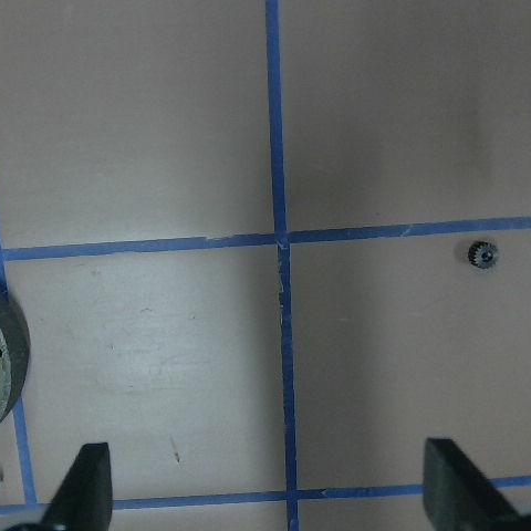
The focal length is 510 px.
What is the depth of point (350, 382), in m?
0.453
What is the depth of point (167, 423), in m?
0.461
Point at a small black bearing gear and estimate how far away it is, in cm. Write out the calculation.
Pixel: (482, 254)
Edge pixels: (468, 254), (498, 254)
Apparent span = 498 - 468 = 30 px
Physical span ≈ 2.4 cm
Depth = focal length × physical span / apparent span = 510 × 2.4 / 30 = 40.8 cm
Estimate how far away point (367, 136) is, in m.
0.411
